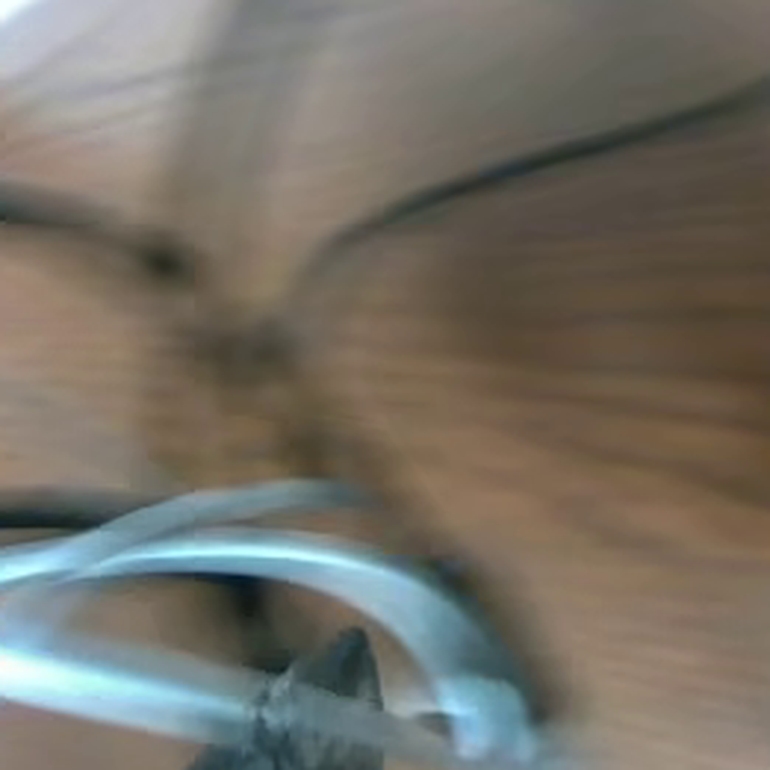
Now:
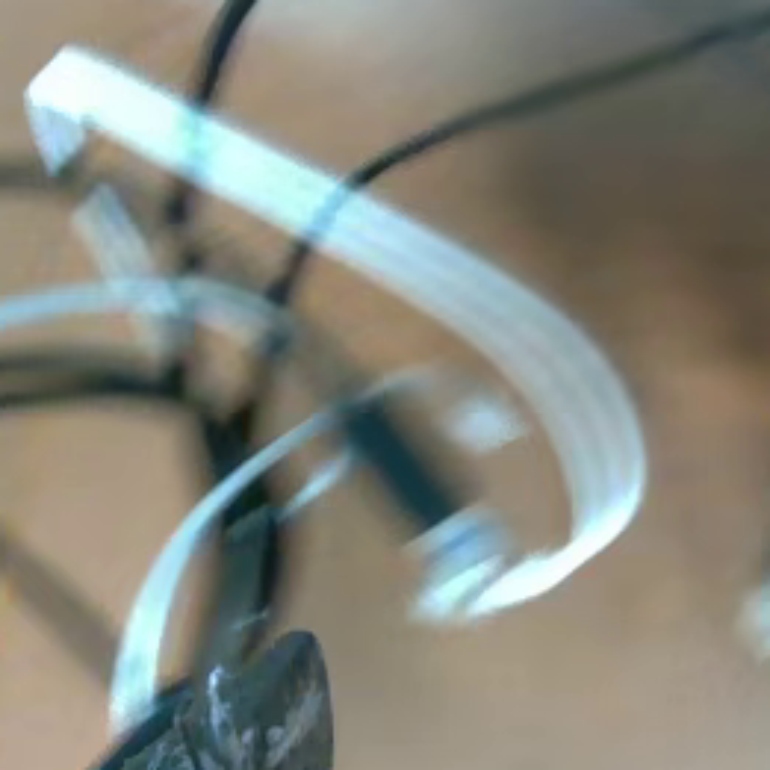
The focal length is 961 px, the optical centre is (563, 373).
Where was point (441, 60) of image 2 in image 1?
[334, 153]
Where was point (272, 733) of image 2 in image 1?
on the gripper
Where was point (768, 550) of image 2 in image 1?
out of view
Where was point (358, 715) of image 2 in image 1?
out of view
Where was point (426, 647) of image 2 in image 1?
out of view
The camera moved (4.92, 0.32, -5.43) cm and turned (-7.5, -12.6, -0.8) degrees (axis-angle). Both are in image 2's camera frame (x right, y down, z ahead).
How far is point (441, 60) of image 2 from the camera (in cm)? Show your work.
Match in image 1: (334, 153)
Lens distortion: small
With the camera's turn undone = (334, 153) rotated by (7.5, 12.6, 0.8) degrees = (549, 22)
Disparity in x = 549 - 441 = 108 px
Pixels from centre = 549 - 563 = -14 px
Depth = (focal length · move right - pixels from centre · move ahead) / disparity = (961 · 4.92 - (-14) · (-5.43)) / 108 = (4728.12 - 76.02) / 108 = 4652.1 / 108 = 43.1 cm
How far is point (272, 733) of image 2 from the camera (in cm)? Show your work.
Match in image 1: it moves with the camera, so can't triangulate
Depth by eye ≈ 7.9 cm
